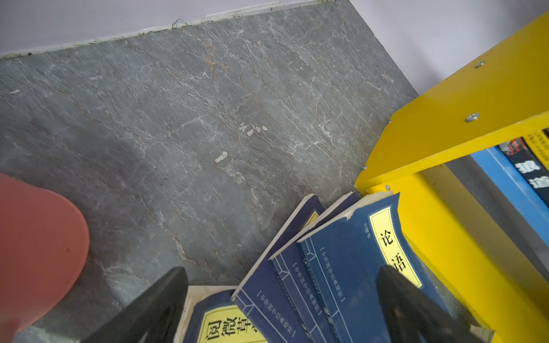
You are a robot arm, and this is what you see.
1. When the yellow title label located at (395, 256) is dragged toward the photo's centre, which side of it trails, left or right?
right
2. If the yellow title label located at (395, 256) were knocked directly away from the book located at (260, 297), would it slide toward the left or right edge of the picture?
right
